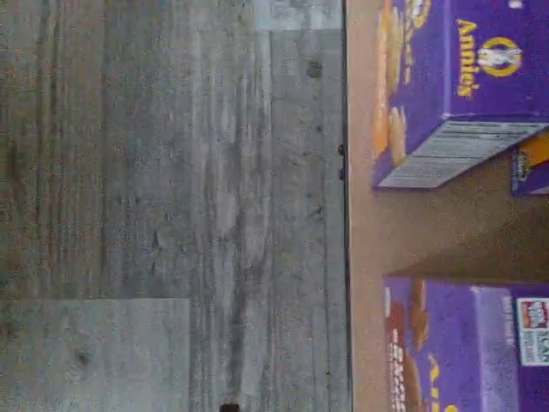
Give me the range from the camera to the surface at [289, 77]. Along the camera's viewing axis, the surface at [289, 77] is 49 centimeters out.
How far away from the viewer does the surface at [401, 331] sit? The distance between the camera and the surface at [401, 331] comes out to 32 centimeters.
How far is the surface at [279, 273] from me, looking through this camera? From the viewpoint of this photo, the surface at [279, 273] is 47 centimeters away.
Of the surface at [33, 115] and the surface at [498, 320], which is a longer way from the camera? Of the surface at [33, 115] and the surface at [498, 320], the camera is farther from the surface at [33, 115].
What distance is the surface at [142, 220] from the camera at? The surface at [142, 220] sits 47 centimeters from the camera.
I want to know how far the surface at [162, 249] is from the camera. Seen from the camera, the surface at [162, 249] lies at a depth of 47 centimeters.
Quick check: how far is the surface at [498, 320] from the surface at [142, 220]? Measured point to point, the surface at [498, 320] and the surface at [142, 220] are 35 centimeters apart.
